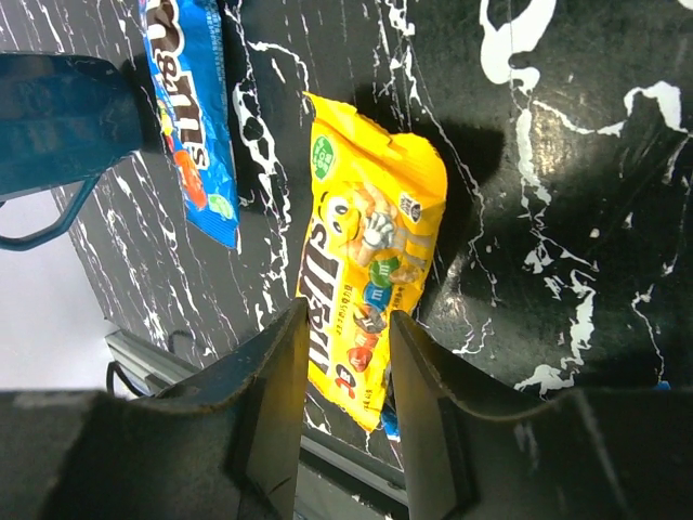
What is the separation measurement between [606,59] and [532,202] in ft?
0.127

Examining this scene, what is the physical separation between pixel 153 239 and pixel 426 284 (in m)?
0.280

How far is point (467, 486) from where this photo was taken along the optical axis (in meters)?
0.061

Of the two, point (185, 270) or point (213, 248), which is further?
point (185, 270)

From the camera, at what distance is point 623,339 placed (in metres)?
0.116

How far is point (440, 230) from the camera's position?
0.146m

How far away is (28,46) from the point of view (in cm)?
40.8

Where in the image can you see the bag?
(374, 249)

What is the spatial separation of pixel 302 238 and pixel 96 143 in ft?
0.517

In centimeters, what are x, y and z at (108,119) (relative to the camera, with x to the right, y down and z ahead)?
(-15.0, -9.0, 26.0)

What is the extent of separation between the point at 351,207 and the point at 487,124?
0.163 ft

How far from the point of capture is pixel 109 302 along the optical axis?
0.573m

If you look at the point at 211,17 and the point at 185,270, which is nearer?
the point at 211,17

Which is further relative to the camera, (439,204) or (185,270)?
(185,270)

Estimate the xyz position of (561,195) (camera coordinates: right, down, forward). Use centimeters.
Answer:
(5.7, -1.9, 11.4)

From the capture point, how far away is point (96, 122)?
25.5cm

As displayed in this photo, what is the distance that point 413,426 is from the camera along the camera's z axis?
0.318 feet

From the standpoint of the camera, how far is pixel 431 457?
0.075 meters
